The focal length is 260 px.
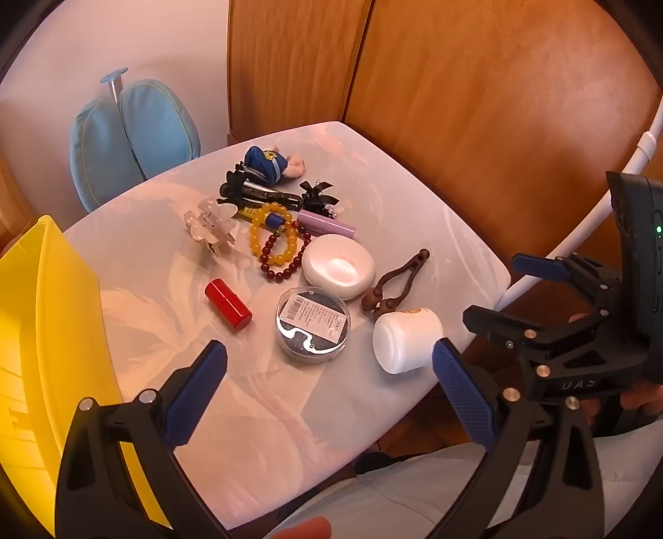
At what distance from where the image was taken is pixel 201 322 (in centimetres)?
24.3

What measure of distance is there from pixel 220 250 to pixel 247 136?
2.950 feet

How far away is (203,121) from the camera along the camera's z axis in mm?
937

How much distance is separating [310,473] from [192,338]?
0.588ft

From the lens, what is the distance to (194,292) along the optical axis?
258 millimetres

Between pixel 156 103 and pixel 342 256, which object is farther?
pixel 156 103

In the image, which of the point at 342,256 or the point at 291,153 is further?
the point at 291,153

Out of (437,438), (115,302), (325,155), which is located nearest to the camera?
(115,302)

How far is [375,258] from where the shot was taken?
32.2 cm

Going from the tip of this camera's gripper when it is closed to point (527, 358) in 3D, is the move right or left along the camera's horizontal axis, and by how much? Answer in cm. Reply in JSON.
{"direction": "right", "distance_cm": 9.4}

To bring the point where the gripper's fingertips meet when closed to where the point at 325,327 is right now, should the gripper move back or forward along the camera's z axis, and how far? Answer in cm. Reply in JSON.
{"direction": "forward", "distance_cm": 10.9}

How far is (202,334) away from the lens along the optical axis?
0.775 feet

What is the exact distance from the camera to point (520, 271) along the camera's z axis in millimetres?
182

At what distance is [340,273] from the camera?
272mm

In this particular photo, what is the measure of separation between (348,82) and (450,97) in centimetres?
24.4

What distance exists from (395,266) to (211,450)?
29.9 centimetres

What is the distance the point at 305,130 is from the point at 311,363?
0.44m

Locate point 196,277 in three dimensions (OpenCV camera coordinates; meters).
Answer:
(-0.155, 0.006, 0.268)

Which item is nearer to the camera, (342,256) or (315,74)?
(342,256)

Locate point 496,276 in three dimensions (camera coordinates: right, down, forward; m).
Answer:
(0.267, 0.007, 0.343)

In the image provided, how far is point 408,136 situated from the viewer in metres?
0.44

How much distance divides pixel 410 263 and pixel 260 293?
18.2 cm

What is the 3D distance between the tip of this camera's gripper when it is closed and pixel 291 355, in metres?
0.11

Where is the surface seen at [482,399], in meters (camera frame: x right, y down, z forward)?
(0.050, 0.041, 0.064)

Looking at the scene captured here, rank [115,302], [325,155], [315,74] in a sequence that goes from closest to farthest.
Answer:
1. [115,302]
2. [325,155]
3. [315,74]

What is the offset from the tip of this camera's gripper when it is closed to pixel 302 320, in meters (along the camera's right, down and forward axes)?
(-0.025, 0.011, 0.109)

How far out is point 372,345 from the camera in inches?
10.25
